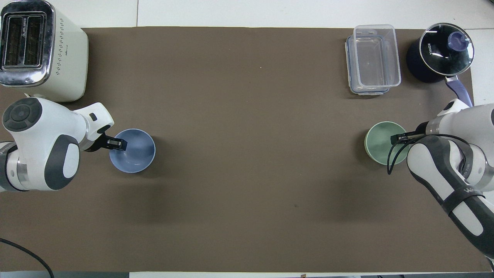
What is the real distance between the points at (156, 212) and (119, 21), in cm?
65.6
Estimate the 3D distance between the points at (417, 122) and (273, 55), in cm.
52.0
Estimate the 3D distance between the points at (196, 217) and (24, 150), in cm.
48.6
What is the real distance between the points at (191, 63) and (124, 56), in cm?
22.6
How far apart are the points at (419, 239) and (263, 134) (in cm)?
58.3
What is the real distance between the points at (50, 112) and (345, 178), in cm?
78.3
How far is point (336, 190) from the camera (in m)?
0.841
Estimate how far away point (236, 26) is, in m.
0.904
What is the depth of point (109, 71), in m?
0.885
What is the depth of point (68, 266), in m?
0.808
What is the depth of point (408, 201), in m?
0.839
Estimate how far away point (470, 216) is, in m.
0.434
